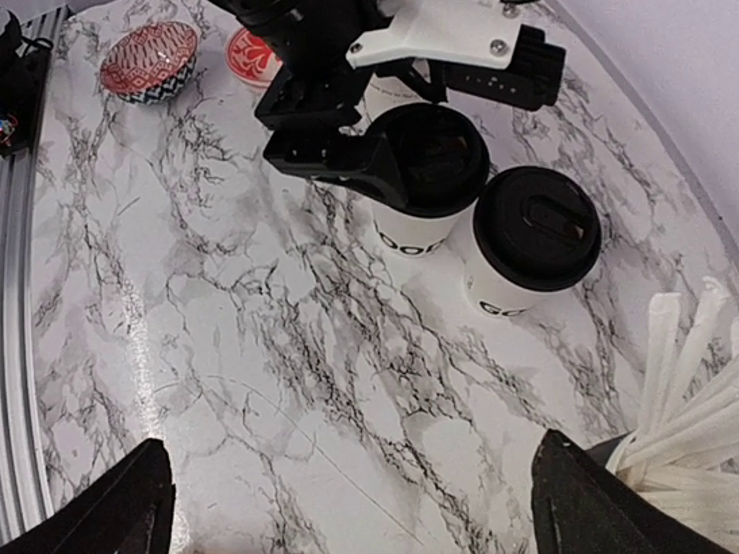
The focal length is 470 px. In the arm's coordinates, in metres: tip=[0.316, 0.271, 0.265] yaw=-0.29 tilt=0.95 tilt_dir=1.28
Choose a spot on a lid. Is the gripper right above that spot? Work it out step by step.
Lid: pixel (538, 233)
Where the gripper would land: (352, 467)
Gap right in the image ≈ 0.117 m
Gap up in the image ≈ 0.130 m
Image right, in the arm's axes = (cos(yaw), sin(yaw)) = (cos(-0.29), sin(-0.29)) = (0.958, -0.286)
Image up, in the arm's axes = (-sin(yaw), cos(yaw)) = (0.286, 0.958)
Move = gap right × image right + gap up × image up = 0.117 × (0.958, -0.286) + 0.130 × (0.286, 0.958) = (0.149, 0.091) m
New position = tip + move = (0.316, 0.271) + (0.149, 0.091) = (0.465, 0.362) m
Length of the move = √(0.149² + 0.091²) = 0.175 m
Lined up (within 0.02 m)? 0.175 ≥ 0.02, so no
